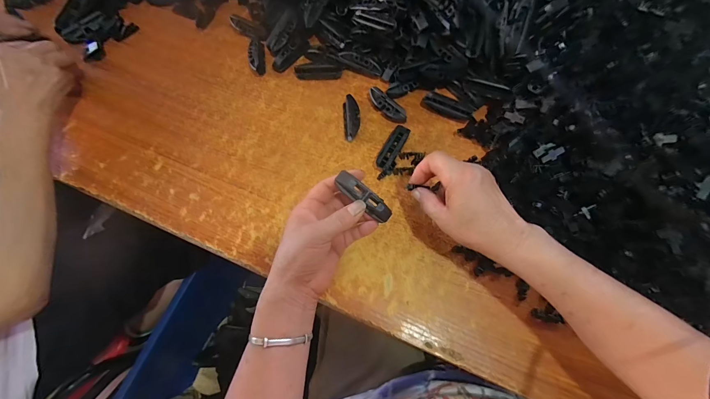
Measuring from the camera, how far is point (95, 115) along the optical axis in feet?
1.524

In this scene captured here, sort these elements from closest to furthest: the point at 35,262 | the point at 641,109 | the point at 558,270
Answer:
the point at 558,270
the point at 641,109
the point at 35,262

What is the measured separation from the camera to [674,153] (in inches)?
11.69

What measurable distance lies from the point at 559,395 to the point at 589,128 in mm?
294

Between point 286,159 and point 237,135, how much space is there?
0.085m

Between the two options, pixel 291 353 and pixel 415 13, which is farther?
pixel 415 13

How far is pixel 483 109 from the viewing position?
0.463 metres

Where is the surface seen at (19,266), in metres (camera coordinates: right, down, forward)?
(-0.369, 0.073, 0.335)

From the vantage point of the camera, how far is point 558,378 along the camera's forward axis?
33.4cm

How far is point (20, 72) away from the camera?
15.69 inches

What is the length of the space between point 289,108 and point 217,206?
18.0 centimetres

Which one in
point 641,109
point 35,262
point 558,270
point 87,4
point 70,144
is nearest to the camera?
point 558,270

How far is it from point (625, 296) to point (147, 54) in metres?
0.702

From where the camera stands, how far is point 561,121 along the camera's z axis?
36.1 cm

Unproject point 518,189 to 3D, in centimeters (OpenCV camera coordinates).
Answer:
(21.0, -1.3, 39.1)

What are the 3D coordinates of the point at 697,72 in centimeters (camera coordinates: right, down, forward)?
(34.7, -12.9, 30.8)

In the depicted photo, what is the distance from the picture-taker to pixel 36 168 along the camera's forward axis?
377mm

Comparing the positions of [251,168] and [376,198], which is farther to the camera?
[251,168]

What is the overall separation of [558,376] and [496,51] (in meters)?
0.416

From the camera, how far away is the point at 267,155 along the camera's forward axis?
436 millimetres

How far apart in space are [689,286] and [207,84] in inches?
26.80

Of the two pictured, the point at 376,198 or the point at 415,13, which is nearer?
the point at 376,198

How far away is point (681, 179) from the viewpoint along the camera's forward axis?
0.977ft
